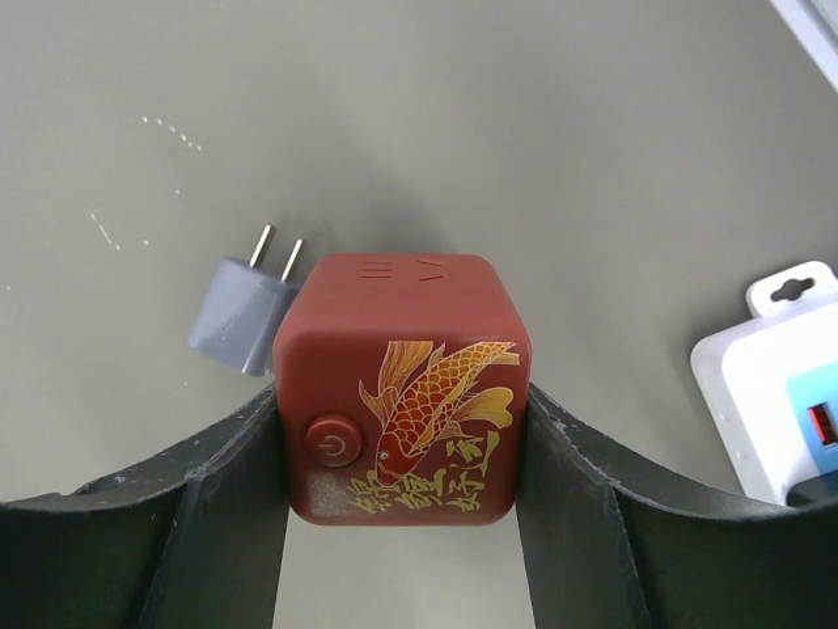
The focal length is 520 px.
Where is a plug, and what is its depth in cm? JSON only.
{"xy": [245, 304], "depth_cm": 16.7}
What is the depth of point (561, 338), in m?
0.184
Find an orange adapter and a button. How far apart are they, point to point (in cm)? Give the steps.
Orange adapter: pixel (402, 353), depth ≈ 10.6 cm
Button: pixel (333, 435), depth ≈ 11.0 cm
Difference across the image ≈ 2.3 cm
Depth difference = 11.0 − 10.6 = 0.4 cm
Total distance = √(difference across the image² + depth difference²) = √(2.3² + 0.4²) = 2.3 cm
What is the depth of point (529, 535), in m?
0.122
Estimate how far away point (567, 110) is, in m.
0.184
